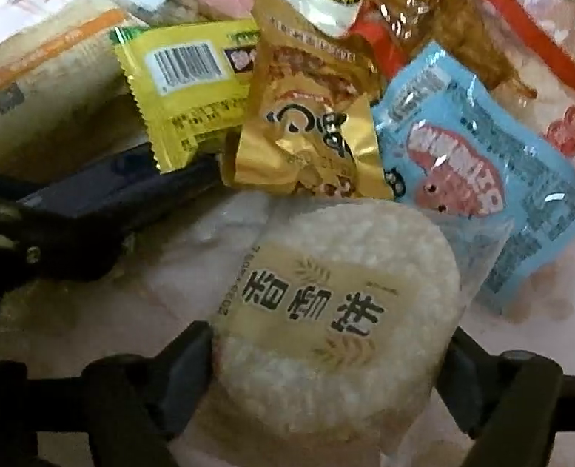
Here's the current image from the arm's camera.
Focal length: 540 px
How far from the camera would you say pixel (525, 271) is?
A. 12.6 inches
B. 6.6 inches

B. 6.6 inches

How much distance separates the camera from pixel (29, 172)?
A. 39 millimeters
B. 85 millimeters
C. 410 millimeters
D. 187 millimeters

D. 187 millimeters

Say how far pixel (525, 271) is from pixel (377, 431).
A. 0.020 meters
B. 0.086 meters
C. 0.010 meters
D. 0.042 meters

B. 0.086 meters

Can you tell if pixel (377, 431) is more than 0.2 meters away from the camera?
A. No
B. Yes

A. No

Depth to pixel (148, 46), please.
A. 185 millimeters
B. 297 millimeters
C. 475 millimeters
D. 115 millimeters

A. 185 millimeters

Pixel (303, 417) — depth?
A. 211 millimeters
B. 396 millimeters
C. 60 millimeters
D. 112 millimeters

D. 112 millimeters

